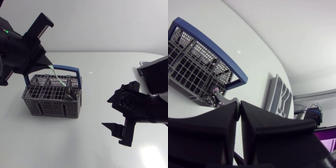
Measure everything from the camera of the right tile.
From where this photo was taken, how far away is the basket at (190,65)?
Approx. 22.7 cm

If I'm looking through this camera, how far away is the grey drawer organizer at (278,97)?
Approx. 69.1 cm

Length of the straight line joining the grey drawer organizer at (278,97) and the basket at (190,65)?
Approx. 58.4 cm

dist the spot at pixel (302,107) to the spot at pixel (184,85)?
Approx. 161.0 cm

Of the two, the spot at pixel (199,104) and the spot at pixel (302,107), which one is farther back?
The spot at pixel (302,107)

